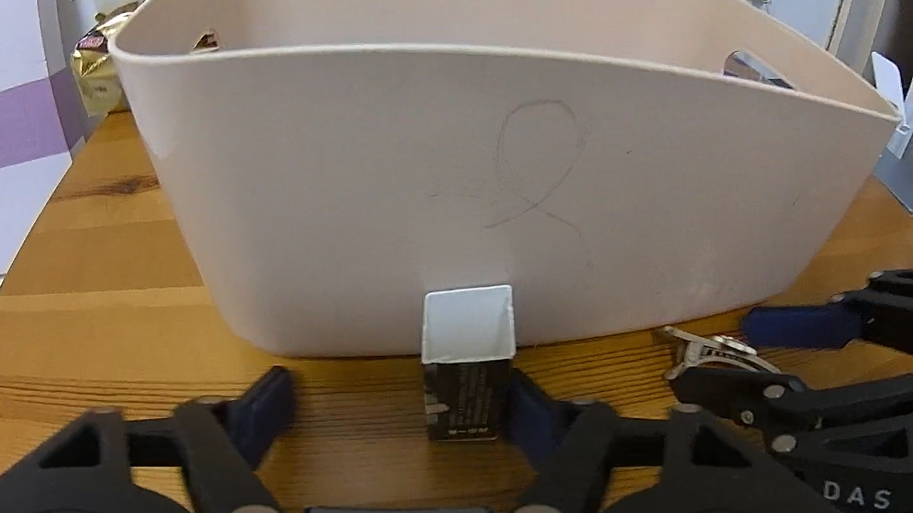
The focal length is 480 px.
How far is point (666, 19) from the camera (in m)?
0.25
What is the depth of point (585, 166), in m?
0.10
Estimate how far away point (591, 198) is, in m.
0.11
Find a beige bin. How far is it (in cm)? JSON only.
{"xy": [405, 119], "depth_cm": 8.9}
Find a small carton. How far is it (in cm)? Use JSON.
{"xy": [466, 326], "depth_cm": 12.1}
